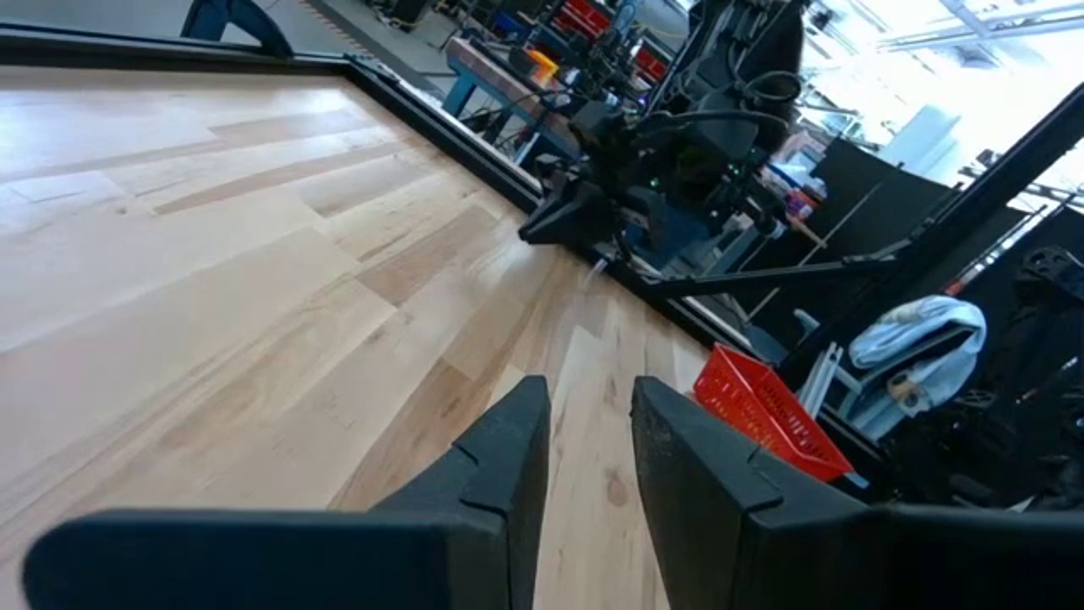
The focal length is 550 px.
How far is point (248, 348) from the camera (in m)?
0.282
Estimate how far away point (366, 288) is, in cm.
38.4
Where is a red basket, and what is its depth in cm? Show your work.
Pixel: (739, 388)
Opposite edges: (706, 366), (849, 462)
Size in pixels = √((849 - 706)² + (462 - 366)²) = 172 px
Physical size ≈ 17.0 cm
Distance from the camera = focal length × physical size / size in pixels = 550 × 17.0 / 172 = 54.4 cm
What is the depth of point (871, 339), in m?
2.163
